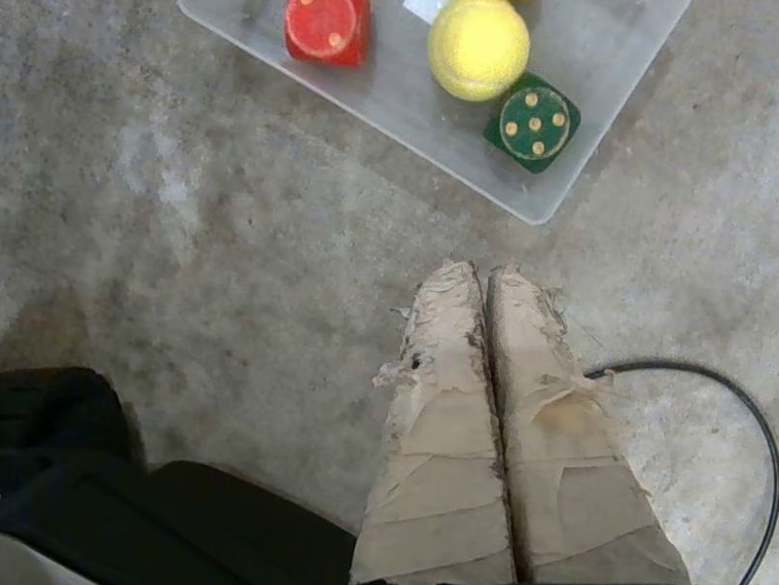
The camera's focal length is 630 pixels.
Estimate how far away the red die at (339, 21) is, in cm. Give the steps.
Physical span ≈ 5.3 cm
Endpoints: (285, 14), (369, 26)
Apparent span = √((369 - 285)² + (26 - 14)²) = 85 px
Depth = focal length · physical span / apparent span = 630 · 5.3 / 85 = 39.3 cm
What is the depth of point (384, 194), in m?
0.473
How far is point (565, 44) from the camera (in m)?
0.431
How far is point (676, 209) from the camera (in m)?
0.462
